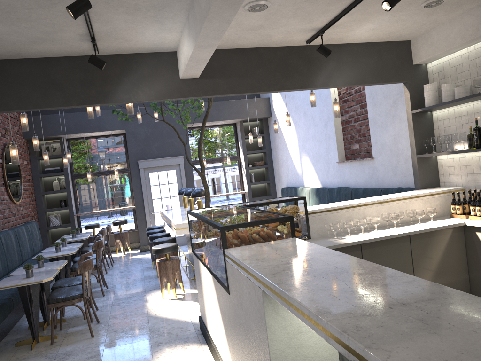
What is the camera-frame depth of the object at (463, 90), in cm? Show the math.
Edge pixels: (454, 89), (470, 89)
Physical size parallel to the image plane ≈ 17.4 cm
Apparent size = 470 − 454 = 16 px
Focal length ≈ 420 px
Depth = focal length × physical size / apparent size = 420 × 17.4 / 16 = 456.7 cm
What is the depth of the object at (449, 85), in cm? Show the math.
Edge pixels: (441, 85), (455, 86)
Physical size parallel to the image plane ≈ 16.1 cm
Apparent size = √((455 − 441)² + (86 − 85)²) = 14 px
Depth = focal length × physical size / apparent size = 420 × 16.1 / 14 = 483.0 cm
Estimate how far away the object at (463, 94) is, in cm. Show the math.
Edge pixels: (454, 93), (470, 93)
Physical size parallel to the image plane ≈ 17.0 cm
Apparent size = 470 − 454 = 16 px
Depth = focal length × physical size / apparent size = 420 × 17.0 / 16 = 446.2 cm
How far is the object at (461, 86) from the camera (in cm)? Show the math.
Edge pixels: (455, 87), (470, 86)
Physical size parallel to the image plane ≈ 16.5 cm
Apparent size = √((470 − 455)² + (87 − 86)²) = 15 px
Depth = focal length × physical size / apparent size = 420 × 16.5 / 15 = 462.0 cm
